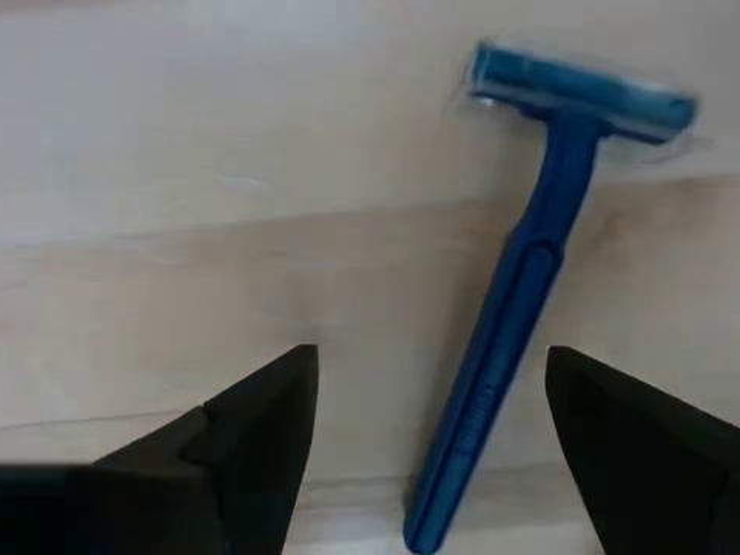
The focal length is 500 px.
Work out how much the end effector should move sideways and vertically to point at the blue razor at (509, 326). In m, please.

Right by 0.014 m / up by 0.012 m.

